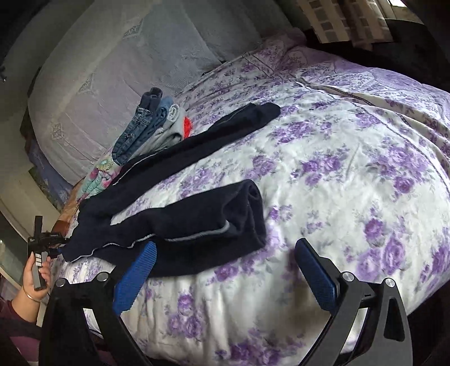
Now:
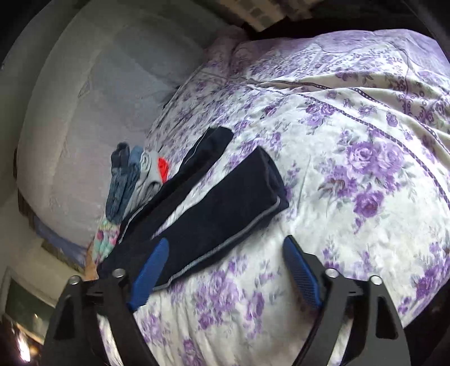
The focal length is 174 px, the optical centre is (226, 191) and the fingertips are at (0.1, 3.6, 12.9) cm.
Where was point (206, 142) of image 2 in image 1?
[250, 111]
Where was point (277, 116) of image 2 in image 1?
[328, 111]
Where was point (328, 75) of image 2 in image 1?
[378, 97]
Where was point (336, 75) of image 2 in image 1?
[385, 99]
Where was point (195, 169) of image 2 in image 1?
[229, 131]
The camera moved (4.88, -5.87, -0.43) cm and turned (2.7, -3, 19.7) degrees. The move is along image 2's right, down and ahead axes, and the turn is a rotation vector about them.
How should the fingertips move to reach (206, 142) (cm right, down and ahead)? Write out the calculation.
Same point in image 1: (250, 111)
Lens distortion: too large to triangulate
Depth ≈ 32.6 cm
Right of the camera ≈ -3.8 cm
Down from the camera ≈ -9.7 cm
Offset = (right, down, depth) - fingertips = (-3.8, -9.7, 32.6) - (0.1, 3.6, 12.9) = (-3.9, -13.3, 19.7) cm
Is that point where the fingertips would close? no
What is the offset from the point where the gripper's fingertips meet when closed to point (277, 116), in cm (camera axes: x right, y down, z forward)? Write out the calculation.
Same point in image 1: (328, 111)
Lens distortion: too large to triangulate
Depth ≈ 21.9 cm
Right of the camera ≈ 7.2 cm
Down from the camera ≈ -10.6 cm
Offset = (right, down, depth) - fingertips = (7.2, -10.6, 21.9) - (0.1, 3.6, 12.9) = (7.1, -14.2, 9.0) cm
Is that point where the fingertips would close? no
